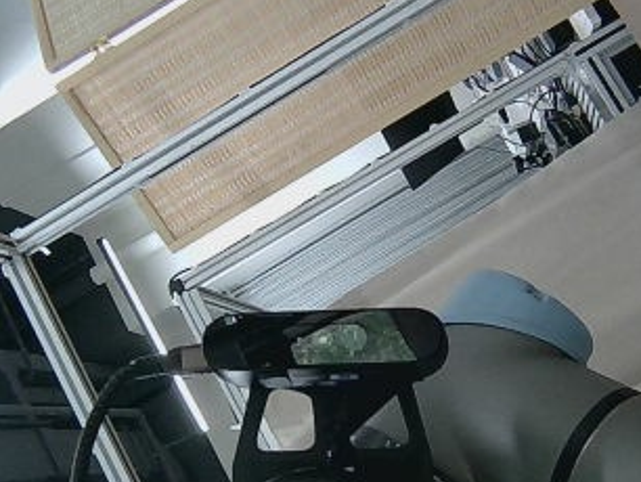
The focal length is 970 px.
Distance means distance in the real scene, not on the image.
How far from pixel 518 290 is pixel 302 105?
142.8cm

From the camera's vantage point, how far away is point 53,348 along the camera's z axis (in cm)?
143.2

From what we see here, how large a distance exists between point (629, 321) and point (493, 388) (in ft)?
4.764

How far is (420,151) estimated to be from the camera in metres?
1.952

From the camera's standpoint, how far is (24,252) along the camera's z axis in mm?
1447

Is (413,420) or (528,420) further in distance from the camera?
(528,420)

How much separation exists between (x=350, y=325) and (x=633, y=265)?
1.579 meters

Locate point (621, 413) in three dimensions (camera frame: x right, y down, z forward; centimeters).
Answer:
(13.8, 7.9, 43.2)

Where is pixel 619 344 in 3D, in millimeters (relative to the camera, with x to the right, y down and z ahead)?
(573, 198, 1822)

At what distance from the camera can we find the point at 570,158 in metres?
1.860

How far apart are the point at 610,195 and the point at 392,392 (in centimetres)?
156.6

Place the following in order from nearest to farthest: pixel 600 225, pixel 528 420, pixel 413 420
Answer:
pixel 413 420
pixel 528 420
pixel 600 225

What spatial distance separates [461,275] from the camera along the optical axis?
1.892 meters

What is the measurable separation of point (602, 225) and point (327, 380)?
1.575 m

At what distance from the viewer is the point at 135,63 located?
186.4 cm

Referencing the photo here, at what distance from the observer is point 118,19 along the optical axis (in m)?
1.903

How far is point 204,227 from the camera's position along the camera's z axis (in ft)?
6.448

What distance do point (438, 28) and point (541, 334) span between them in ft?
4.728

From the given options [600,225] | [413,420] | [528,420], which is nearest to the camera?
[413,420]

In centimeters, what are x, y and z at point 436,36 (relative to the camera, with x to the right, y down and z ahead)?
(22.1, -38.4, 185.9)

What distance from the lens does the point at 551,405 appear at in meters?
0.444

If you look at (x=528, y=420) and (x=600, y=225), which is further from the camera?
(x=600, y=225)
